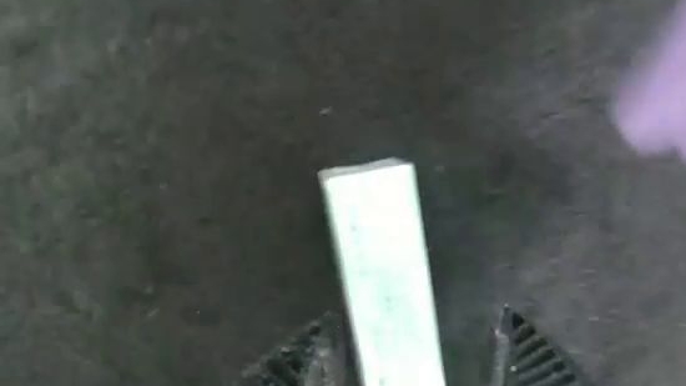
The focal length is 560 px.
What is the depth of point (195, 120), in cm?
11.9
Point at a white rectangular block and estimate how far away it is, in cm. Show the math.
Location: (372, 197)
Edges: (350, 316), (433, 299)
Span in the image = √((433 − 350)² + (316 − 299)²) = 85 px
Physical span ≈ 1.9 cm
Depth = focal length × physical span / span in the image = 560 × 1.9 / 85 = 12.5 cm
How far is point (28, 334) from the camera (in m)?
0.124
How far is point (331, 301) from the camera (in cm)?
13.2
